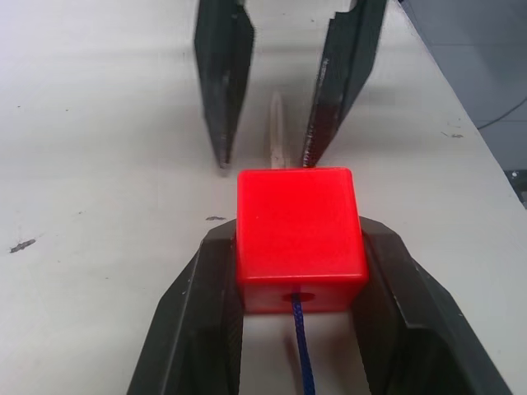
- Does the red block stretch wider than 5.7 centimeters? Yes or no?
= No.
